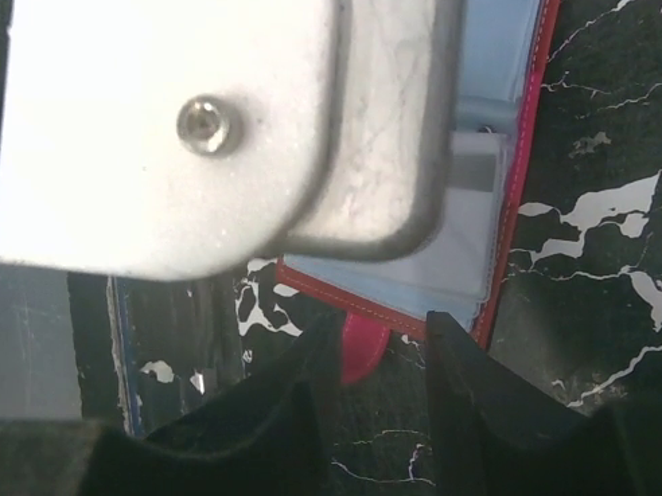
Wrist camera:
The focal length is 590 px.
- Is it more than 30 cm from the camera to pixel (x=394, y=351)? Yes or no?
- no
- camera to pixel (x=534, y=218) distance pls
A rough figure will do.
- 19 cm
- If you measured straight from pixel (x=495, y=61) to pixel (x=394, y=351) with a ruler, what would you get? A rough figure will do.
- 12 cm
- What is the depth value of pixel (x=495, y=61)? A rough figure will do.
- 19 cm
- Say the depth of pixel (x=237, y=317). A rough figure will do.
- 29 cm
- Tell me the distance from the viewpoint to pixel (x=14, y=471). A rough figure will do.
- 3 cm
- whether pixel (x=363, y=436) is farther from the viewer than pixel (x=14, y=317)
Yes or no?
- no
